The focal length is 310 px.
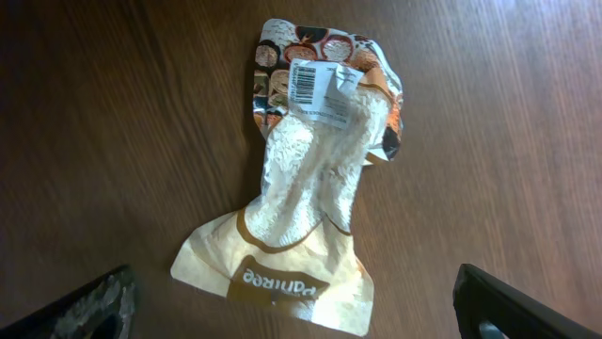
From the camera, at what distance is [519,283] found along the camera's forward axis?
0.246 meters

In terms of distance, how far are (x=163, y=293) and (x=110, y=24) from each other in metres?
0.225

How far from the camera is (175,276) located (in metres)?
0.228

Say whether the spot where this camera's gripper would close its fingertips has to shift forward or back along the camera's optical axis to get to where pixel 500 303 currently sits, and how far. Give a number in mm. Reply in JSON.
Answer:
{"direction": "back", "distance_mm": 24}

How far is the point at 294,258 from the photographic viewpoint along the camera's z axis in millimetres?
203

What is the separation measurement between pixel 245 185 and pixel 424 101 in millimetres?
151

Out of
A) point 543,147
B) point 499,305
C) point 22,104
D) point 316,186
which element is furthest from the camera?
point 22,104

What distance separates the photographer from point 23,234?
0.271 m

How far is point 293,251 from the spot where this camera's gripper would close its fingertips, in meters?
0.108

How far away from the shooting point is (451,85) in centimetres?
21.9

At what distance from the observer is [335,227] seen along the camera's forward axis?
0.190 metres

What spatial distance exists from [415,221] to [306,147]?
0.366 ft

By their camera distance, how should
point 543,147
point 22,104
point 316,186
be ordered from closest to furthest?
point 316,186
point 543,147
point 22,104

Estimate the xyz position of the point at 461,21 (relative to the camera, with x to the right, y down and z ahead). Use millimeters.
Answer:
(113, -102, 210)

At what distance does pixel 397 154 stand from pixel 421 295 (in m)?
0.122

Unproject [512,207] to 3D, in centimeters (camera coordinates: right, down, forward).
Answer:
(16.5, 3.0, 23.3)

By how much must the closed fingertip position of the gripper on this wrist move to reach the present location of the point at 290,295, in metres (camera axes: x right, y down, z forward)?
(-0.006, 0.057, 0.126)

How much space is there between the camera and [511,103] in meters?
0.218

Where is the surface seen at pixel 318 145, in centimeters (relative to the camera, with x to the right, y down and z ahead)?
(1.3, -1.5, 19.8)

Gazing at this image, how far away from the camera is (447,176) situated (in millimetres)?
232

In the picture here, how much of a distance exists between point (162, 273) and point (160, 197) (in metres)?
0.071

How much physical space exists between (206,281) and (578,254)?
28.8 centimetres

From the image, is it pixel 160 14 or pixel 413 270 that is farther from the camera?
pixel 413 270

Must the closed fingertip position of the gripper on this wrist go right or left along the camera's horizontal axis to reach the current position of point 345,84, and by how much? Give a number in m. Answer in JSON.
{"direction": "right", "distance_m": 0.030}

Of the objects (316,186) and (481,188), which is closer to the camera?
(316,186)

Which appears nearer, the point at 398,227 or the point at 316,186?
the point at 316,186

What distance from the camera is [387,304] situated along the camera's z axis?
25.8 centimetres
